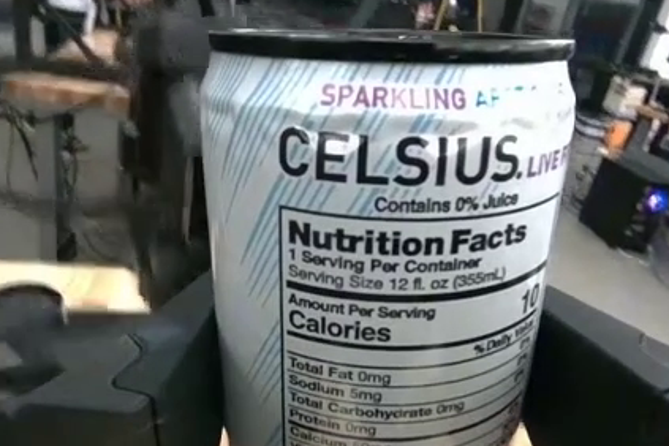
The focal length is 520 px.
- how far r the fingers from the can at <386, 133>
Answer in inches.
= 2.1
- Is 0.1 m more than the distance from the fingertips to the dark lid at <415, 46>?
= yes
